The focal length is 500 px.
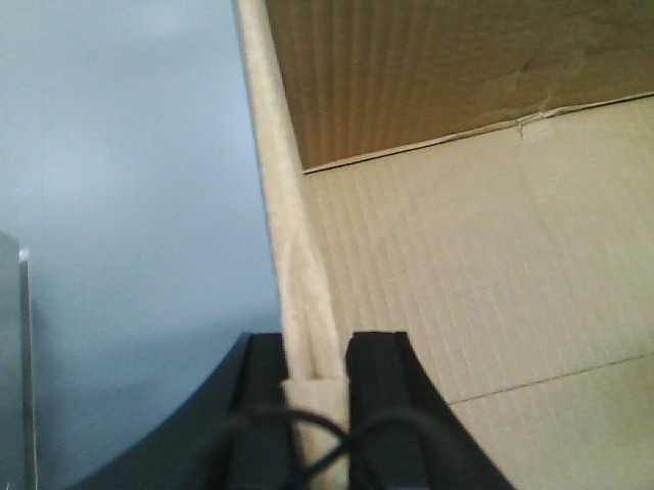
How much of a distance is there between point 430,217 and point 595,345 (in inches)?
4.56

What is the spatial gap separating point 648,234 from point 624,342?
0.07m

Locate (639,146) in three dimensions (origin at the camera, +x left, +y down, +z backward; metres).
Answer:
(-0.210, -0.050, -0.330)

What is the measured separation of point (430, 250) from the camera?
0.30 meters

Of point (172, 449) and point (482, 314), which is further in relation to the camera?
point (482, 314)

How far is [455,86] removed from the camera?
28.0 cm

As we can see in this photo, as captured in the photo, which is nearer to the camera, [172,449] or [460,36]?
[172,449]

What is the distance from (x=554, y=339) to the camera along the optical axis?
11.36 inches

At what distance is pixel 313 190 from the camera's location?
1.052 feet

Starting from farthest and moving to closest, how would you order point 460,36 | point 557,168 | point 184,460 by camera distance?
point 557,168 > point 460,36 > point 184,460

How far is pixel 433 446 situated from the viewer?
7.2cm

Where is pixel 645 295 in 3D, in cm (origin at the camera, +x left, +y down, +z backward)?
(-19.4, 4.3, -29.9)

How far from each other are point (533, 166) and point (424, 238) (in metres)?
0.09

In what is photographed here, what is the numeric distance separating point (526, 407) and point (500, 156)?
0.15 m

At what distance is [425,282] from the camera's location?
29.7 cm

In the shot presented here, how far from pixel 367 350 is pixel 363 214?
0.22 metres

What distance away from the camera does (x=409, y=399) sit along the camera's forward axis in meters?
0.08

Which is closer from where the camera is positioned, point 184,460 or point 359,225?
point 184,460

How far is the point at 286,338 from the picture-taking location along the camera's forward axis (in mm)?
93

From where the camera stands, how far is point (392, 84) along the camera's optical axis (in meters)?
0.27

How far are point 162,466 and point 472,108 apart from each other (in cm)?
28.0

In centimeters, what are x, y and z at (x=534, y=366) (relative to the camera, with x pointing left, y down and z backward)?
(-12.3, 8.1, -28.4)

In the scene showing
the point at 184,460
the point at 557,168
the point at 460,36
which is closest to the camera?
the point at 184,460
